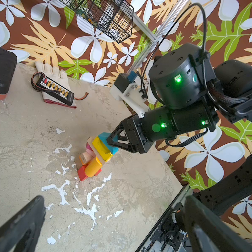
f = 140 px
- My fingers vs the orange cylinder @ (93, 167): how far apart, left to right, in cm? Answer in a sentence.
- For the fingers to line up with the orange cylinder @ (93, 167), the hand should shift 5.0 cm left.
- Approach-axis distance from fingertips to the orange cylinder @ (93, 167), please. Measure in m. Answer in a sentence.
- The forward distance from the fingertips along the gripper's pointing direction to the orange cylinder @ (93, 167) is 0.220 m.
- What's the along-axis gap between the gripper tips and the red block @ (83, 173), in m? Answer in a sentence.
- Along the tool axis, the red block @ (83, 173) sits beyond the tool tip by 0.231 m.
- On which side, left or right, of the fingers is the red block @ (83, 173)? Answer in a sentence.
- From the hand's current position, the red block @ (83, 173) is to the left.
